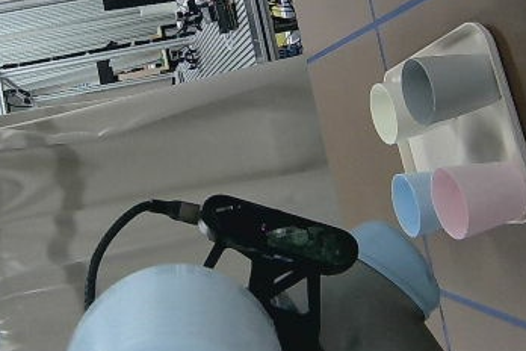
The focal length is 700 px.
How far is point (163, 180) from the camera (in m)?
1.966
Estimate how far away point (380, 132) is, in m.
0.880
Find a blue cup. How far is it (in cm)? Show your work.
Position in the image: (414, 211)
Opposite edges: (409, 174), (419, 235)
Size in pixels = √((419 − 409)² + (235 − 174)²) = 62 px
Actual size ≈ 7.2 cm
Depth = focal length × actual size ÷ size in pixels = 700 × 7.2 ÷ 62 = 81.3 cm
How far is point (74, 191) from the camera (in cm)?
194.9
